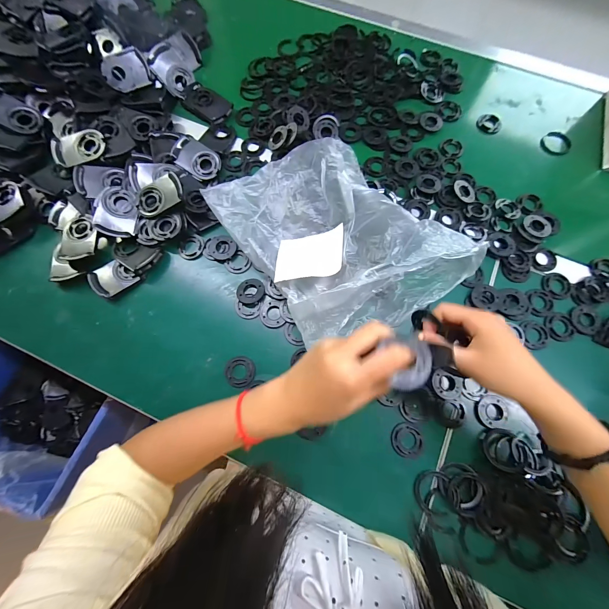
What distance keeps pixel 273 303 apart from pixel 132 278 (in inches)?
9.25

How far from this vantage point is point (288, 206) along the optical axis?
41.5cm

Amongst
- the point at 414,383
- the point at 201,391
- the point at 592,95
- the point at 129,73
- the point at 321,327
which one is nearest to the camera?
the point at 414,383

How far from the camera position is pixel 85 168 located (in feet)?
1.48

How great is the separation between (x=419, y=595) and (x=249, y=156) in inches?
24.03

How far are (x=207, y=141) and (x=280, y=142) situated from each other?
13.5 cm

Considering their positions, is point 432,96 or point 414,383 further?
point 432,96

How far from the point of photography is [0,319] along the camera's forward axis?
440mm

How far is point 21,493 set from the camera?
0.63 meters

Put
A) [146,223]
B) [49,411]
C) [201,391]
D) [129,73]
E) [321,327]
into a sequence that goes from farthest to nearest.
1. [49,411]
2. [129,73]
3. [146,223]
4. [201,391]
5. [321,327]

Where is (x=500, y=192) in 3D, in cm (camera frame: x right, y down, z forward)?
(34.9, -19.9, 49.1)

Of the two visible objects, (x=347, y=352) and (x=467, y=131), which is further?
(x=467, y=131)

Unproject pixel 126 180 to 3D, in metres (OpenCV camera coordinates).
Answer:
(-0.301, -0.211, 0.467)

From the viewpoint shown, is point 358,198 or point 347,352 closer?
point 347,352

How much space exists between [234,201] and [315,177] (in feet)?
0.42

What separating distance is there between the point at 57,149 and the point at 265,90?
0.39m

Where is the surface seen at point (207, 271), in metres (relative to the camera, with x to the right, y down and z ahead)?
(-0.160, -0.054, 0.454)

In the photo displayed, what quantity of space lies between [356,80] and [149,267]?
0.54 metres

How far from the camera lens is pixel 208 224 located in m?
0.47

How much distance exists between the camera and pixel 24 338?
0.43 meters

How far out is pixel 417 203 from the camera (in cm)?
47.0

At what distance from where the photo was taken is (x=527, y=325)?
424 millimetres

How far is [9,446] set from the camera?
75.7 centimetres
